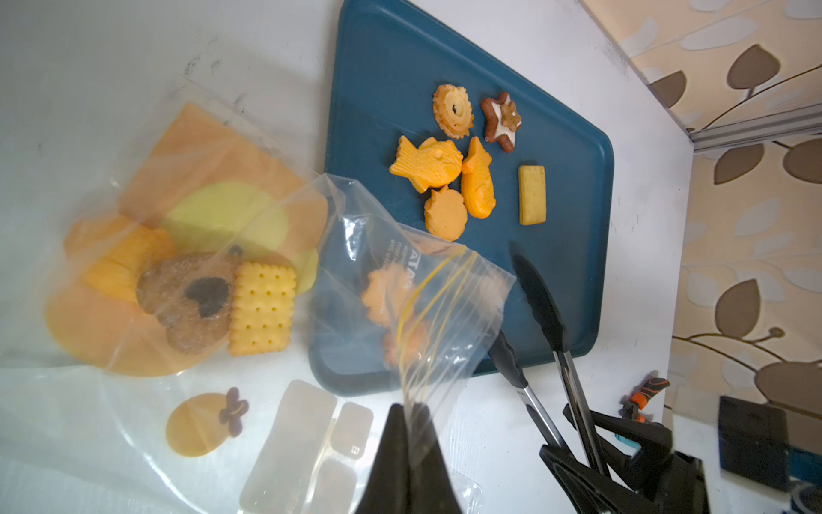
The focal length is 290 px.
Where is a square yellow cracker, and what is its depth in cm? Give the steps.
Location: (263, 288)
Edges: (257, 353), (268, 264)
Size in the image = sqrt((268 - 257)**2 + (353 - 264)**2) = 90 px
Physical size ~ 4.7 cm
Depth = focal length * physical size / size in the image = 290 * 4.7 / 90 = 15.1 cm
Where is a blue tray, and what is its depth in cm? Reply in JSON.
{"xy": [400, 54], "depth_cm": 21.6}
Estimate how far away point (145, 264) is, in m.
0.14
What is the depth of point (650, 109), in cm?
46.5
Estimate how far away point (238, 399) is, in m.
0.17
